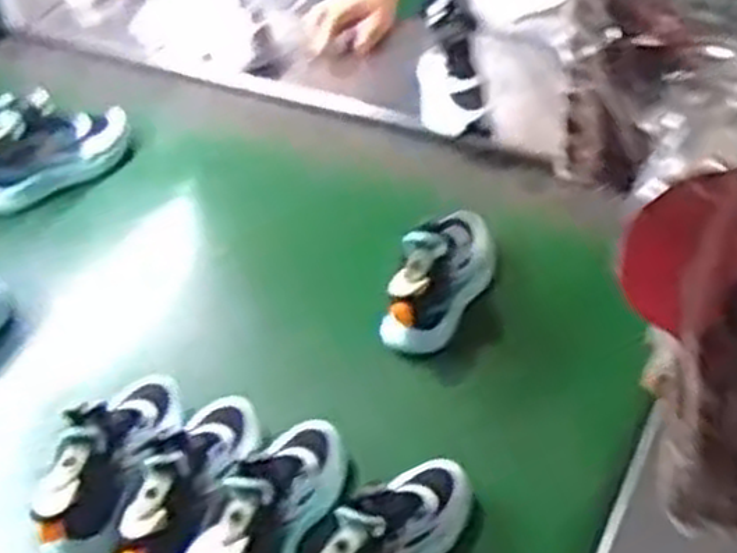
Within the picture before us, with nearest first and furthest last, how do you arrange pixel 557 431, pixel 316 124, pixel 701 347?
pixel 701 347 < pixel 557 431 < pixel 316 124

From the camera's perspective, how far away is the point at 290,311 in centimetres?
142.0

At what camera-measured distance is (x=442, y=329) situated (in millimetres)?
1145

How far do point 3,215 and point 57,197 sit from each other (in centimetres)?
6.8

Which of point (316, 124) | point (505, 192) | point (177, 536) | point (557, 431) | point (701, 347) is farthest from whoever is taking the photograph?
point (316, 124)

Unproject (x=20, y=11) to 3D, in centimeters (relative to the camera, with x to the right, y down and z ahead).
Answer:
(-51.9, -40.0, 170.3)

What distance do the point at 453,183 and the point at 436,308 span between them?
310 millimetres

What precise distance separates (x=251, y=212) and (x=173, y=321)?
0.585ft

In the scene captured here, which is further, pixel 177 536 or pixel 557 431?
pixel 557 431

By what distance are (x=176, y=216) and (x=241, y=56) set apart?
0.257 meters

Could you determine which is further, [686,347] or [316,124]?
[316,124]

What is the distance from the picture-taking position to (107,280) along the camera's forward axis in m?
1.458

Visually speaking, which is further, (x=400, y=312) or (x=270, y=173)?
(x=270, y=173)

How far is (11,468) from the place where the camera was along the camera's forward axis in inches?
53.71

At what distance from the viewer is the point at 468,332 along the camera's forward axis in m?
1.205

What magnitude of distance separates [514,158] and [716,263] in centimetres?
104.0

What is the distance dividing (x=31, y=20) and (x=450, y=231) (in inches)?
33.28

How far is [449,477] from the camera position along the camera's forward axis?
0.996m

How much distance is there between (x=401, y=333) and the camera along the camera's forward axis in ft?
3.752

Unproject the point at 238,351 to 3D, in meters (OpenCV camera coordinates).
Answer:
(-0.168, 0.100, 1.418)

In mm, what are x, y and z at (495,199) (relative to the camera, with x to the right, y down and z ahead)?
(166, -100, 1354)

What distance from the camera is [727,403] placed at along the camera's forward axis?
0.385 m

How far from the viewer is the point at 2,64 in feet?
5.378
